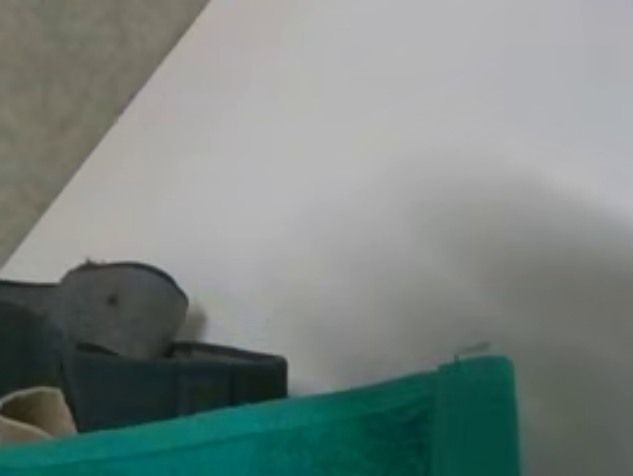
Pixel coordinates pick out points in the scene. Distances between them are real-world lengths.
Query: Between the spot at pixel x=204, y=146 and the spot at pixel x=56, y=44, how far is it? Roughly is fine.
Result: about 20 cm
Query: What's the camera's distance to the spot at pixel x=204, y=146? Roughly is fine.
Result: about 52 cm
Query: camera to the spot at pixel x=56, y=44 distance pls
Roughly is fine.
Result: about 66 cm
